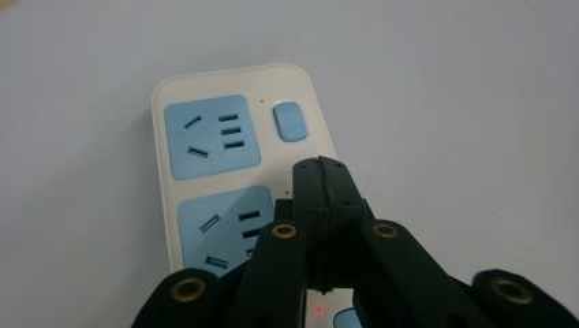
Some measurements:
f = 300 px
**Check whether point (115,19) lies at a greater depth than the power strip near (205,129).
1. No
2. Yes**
2

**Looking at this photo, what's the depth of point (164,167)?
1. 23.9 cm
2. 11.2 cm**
2

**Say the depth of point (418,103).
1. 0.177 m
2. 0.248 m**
1

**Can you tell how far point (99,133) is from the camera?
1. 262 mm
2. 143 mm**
2

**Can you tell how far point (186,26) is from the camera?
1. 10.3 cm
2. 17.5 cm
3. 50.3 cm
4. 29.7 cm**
2

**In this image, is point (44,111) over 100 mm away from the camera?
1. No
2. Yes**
2

